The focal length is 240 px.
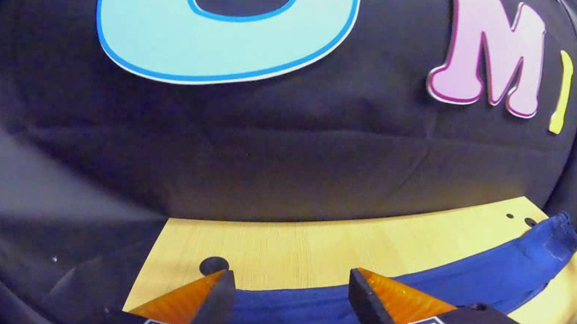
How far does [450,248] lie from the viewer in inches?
13.89

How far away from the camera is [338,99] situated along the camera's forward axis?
24.4 cm

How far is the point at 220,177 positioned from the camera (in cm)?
32.0

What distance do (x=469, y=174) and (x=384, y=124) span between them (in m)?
0.24

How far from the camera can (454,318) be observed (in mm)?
58

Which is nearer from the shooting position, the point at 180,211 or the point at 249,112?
the point at 249,112

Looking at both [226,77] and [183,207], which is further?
[183,207]

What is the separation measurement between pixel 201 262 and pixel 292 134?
11.36 inches

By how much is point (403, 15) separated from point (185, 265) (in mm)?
508

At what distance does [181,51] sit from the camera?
17.9 cm

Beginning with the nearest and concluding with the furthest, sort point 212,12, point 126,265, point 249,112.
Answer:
point 212,12 → point 249,112 → point 126,265

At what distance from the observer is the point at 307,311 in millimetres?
266

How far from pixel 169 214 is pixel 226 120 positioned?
0.27 meters

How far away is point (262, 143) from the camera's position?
0.917 ft

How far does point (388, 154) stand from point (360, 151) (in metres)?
0.04

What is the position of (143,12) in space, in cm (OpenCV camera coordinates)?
(-13.4, -15.7, 14.5)

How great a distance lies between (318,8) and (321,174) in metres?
0.23

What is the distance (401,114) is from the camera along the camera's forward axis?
25.8cm

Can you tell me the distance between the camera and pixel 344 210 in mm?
391

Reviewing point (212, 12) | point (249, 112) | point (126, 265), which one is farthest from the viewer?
point (126, 265)

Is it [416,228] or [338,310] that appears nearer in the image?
[338,310]

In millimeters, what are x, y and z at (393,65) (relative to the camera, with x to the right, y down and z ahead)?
(113, -119, 218)

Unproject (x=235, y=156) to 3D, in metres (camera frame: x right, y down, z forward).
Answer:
(-0.067, -0.008, 0.292)
